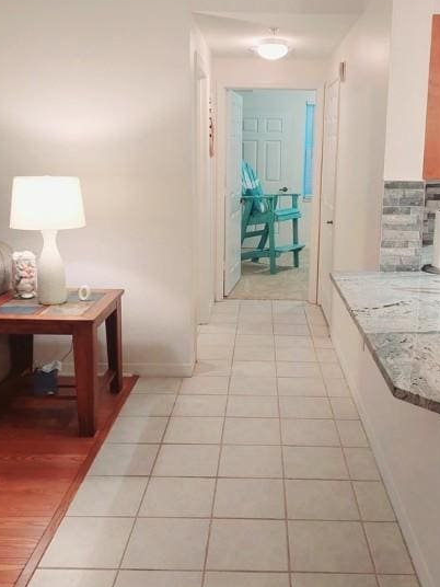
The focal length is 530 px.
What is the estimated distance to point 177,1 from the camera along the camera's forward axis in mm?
2817

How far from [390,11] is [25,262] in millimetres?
2175

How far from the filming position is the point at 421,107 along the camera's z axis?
2186mm

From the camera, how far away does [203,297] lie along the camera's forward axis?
4220 mm

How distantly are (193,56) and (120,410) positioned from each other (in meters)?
2.06

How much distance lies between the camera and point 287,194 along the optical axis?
620cm

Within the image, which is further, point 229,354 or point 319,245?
point 319,245

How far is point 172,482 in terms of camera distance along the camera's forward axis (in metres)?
2.32

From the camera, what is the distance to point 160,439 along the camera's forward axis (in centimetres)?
265

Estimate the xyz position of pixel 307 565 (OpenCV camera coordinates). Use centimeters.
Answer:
(30, 91, 186)

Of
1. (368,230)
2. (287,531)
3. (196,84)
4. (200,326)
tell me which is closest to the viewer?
(287,531)

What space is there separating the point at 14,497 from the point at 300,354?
2.02 meters

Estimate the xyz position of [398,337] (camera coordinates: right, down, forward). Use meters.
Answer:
(0.53, 0.13, 1.54)

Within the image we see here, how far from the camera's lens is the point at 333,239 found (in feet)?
12.9

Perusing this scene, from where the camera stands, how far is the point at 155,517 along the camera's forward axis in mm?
2110

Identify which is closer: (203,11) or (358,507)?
(358,507)

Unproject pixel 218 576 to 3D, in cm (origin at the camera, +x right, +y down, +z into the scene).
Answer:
(0, 92, 182)

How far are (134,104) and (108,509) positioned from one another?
2077mm

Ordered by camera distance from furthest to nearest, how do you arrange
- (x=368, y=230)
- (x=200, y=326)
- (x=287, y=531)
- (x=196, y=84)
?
1. (x=200, y=326)
2. (x=196, y=84)
3. (x=368, y=230)
4. (x=287, y=531)

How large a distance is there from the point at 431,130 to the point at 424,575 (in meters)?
1.74

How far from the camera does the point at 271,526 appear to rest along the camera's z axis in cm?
204

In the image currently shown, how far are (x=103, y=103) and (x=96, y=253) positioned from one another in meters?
0.87

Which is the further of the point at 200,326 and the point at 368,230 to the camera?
the point at 200,326
